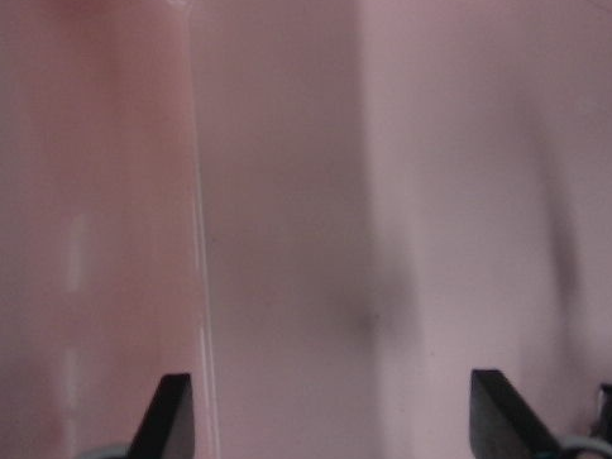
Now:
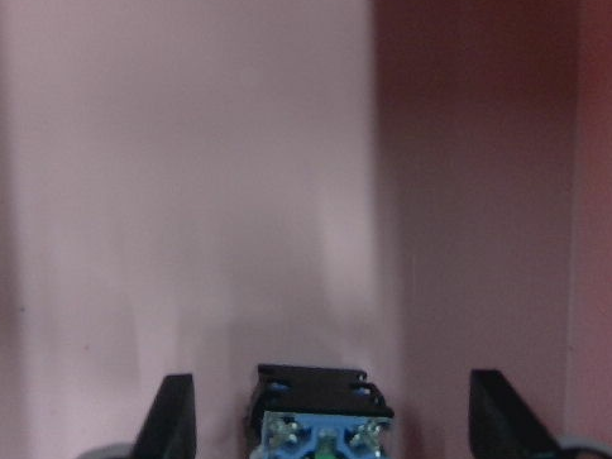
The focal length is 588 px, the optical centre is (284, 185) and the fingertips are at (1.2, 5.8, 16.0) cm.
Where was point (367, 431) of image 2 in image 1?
out of view
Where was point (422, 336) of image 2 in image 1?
out of view
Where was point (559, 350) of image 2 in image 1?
out of view
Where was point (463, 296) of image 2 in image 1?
out of view
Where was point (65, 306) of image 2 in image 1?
[413, 316]
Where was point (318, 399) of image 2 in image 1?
out of view
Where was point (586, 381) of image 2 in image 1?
out of view
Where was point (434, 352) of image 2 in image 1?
out of view
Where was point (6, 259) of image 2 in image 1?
[364, 273]
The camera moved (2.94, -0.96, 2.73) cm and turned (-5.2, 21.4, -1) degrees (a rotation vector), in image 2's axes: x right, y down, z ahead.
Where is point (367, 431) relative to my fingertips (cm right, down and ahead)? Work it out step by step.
In image 1: out of view, so can't triangulate
Estimated depth ≈ 14.6 cm
Right of the camera = (x - centre x) · depth / focal length = (367 - 284) · 14.6 / 588 = 2.1 cm
Down from the camera = (y - centre y) · depth / focal length = (431 - 185) · 14.6 / 588 = 6.1 cm
From the fingertips = (right, down, depth) - fingertips = (2.1, 6.1, 14.6) - (1.2, 5.8, 16.0) = (0.9, 0.3, -1.4) cm
Between the fingers? yes
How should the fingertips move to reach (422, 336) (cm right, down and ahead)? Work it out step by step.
In image 1: out of view, so can't triangulate
Estimated depth ≈ 17.1 cm
Right of the camera = (x - centre x) · depth / focal length = (422 - 284) · 17.1 / 588 = 4.0 cm
Down from the camera = (y - centre y) · depth / focal length = (336 - 185) · 17.1 / 588 = 4.4 cm
From the fingertips = (right, down, depth) - fingertips = (4.0, 4.4, 17.1) - (1.2, 5.8, 16.0) = (2.8, -1.4, 1.1) cm
Between the fingers? maybe
